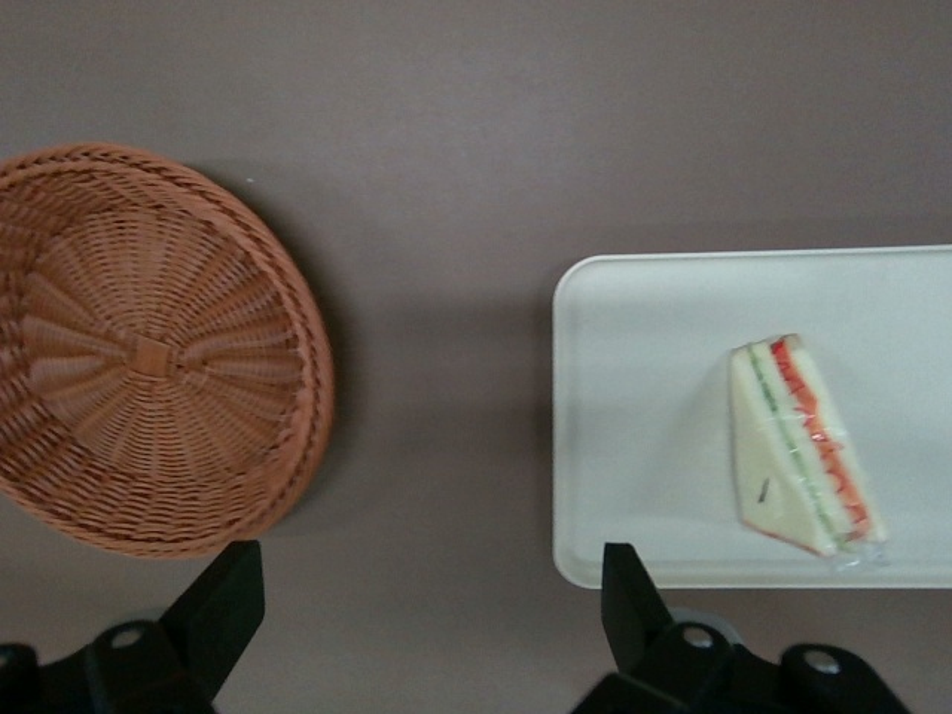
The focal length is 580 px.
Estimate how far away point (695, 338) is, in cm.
41.8
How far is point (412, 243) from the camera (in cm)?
41.3
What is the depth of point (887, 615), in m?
0.468
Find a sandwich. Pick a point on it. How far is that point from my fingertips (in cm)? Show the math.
Where the fingertips would meet: pixel (437, 549), depth ~ 16.3 cm
Sandwich: pixel (799, 446), depth ~ 37.1 cm
Forward = object depth - fingertip depth = 37.1 - 16.3 = 20.8 cm
Right of the fingertips ~ 21.9 cm
Down from the fingertips ~ 0.1 cm
Total distance = sqrt(forward**2 + right**2 + down**2) = sqrt(20.8**2 + 21.9**2 + 0.1**2) = 30.2 cm
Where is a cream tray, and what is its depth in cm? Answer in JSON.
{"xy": [640, 372], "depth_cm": 42.7}
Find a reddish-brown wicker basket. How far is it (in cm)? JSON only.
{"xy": [143, 350], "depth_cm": 43.4}
